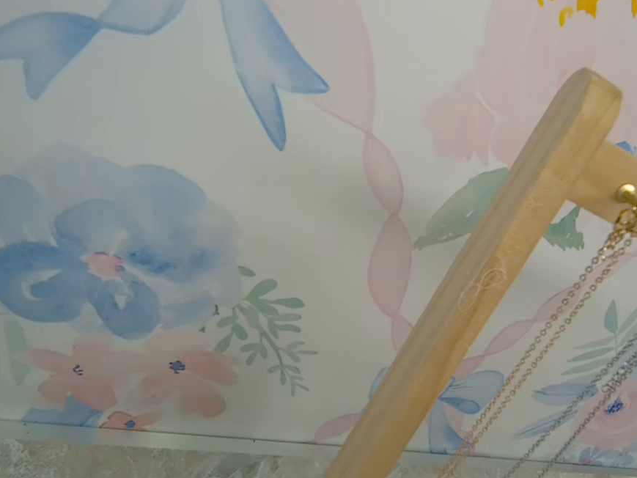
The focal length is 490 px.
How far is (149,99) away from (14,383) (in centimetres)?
23.2

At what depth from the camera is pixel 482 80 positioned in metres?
0.31

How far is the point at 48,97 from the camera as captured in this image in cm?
29.3

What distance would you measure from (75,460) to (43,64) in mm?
258

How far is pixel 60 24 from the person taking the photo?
27.5cm

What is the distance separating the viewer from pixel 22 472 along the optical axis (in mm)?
370

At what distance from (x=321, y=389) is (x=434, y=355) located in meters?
0.28

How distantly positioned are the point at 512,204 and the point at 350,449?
132mm

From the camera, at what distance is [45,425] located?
401 millimetres

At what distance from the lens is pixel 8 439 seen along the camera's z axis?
384 millimetres

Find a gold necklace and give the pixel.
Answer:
(528, 359)

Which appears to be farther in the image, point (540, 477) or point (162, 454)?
point (540, 477)

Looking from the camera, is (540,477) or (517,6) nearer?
(517,6)

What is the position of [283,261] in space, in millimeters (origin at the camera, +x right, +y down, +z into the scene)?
(-23, 16, 368)

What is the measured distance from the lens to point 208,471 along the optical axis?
41.0 centimetres

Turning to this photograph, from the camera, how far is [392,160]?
13.19 inches

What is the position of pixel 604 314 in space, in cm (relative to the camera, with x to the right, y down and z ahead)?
(28.5, 7.1, 44.7)

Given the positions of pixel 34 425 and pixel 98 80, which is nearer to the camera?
pixel 98 80
